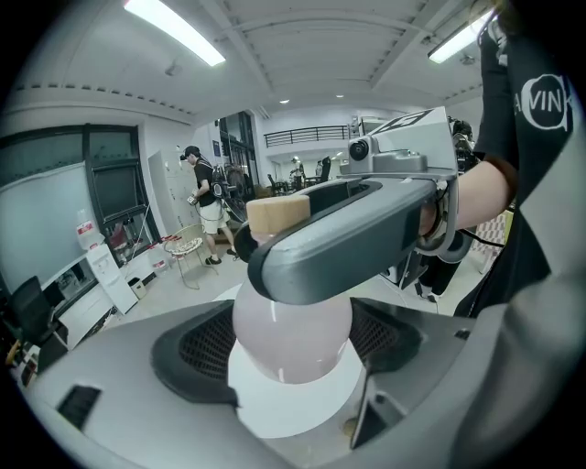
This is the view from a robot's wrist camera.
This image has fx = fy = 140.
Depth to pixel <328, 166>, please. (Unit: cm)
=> Close to 272 cm.
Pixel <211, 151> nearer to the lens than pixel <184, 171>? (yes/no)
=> no
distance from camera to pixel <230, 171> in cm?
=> 386 cm.
